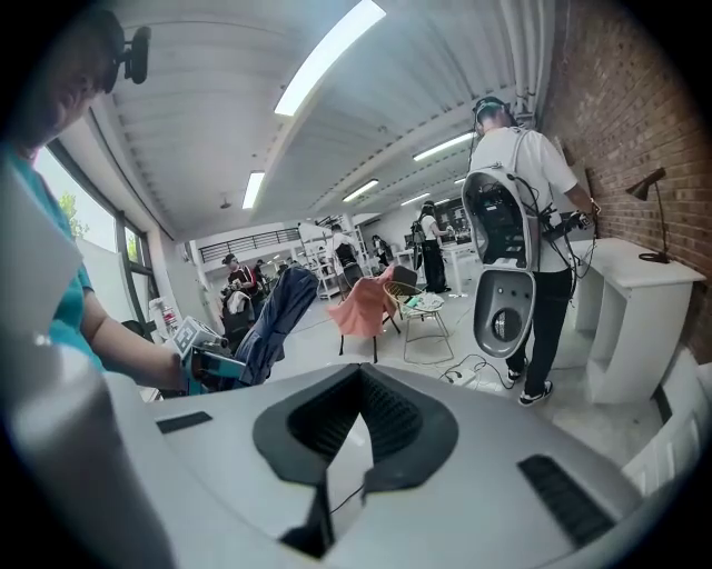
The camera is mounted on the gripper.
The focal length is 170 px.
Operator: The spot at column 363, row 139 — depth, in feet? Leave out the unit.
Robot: 7.7
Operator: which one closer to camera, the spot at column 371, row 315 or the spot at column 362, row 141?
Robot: spot at column 371, row 315
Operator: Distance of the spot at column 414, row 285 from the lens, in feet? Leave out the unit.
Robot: 6.2
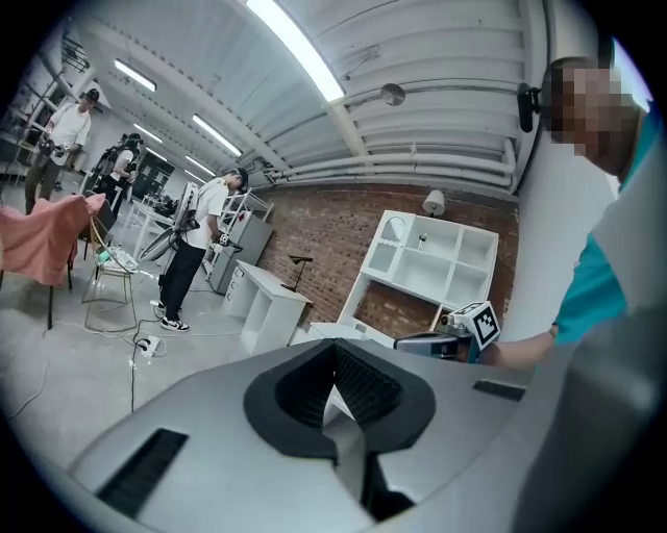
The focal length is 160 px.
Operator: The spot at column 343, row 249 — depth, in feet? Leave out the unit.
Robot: 6.4
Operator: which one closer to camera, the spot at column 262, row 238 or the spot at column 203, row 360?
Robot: spot at column 203, row 360
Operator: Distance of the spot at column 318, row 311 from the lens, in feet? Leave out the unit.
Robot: 6.0
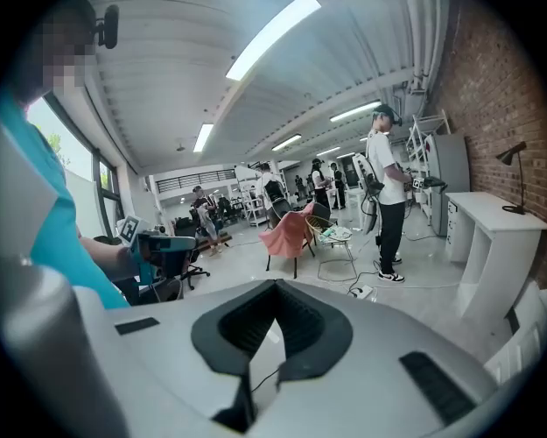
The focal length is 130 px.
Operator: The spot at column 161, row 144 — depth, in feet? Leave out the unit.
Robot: 7.7
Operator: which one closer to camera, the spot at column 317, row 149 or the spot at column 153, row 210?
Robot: spot at column 153, row 210
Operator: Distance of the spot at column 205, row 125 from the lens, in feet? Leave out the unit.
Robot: 6.2
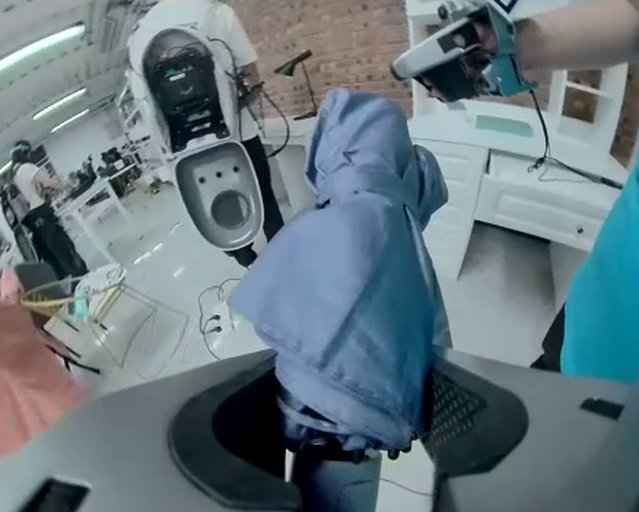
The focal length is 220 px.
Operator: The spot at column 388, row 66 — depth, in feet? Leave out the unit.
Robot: 3.5
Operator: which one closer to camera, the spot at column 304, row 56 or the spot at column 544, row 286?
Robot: spot at column 544, row 286
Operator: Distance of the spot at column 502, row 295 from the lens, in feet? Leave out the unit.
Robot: 3.1
